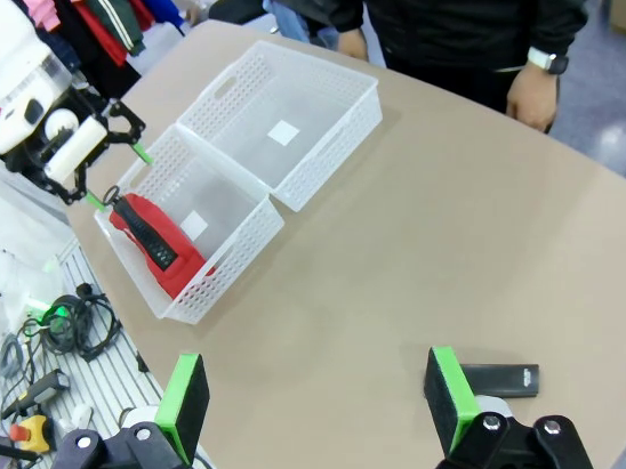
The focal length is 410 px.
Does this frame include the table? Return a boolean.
true
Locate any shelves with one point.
shelves not visible
